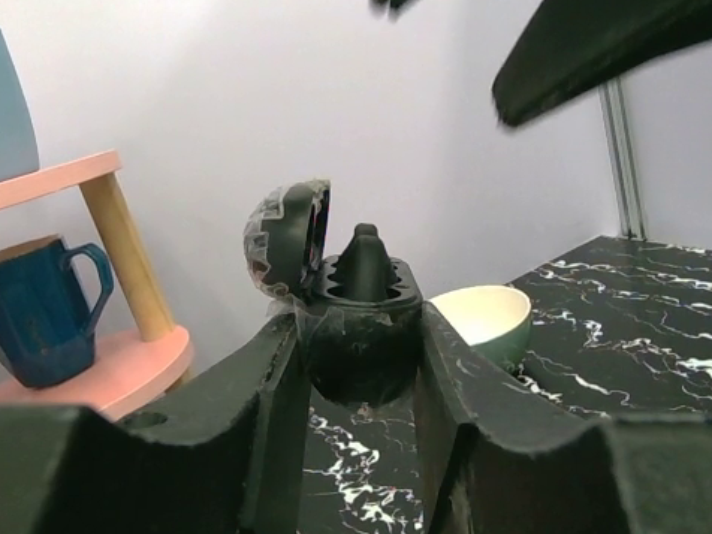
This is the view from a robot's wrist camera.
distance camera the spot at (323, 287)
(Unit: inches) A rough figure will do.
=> 5
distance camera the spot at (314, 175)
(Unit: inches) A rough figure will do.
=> 29
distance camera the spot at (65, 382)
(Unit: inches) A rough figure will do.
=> 19
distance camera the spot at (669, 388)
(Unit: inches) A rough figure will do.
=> 22
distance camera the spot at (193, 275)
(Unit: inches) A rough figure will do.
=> 28
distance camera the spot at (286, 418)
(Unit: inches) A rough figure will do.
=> 4
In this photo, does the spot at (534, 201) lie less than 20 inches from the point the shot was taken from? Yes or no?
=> no
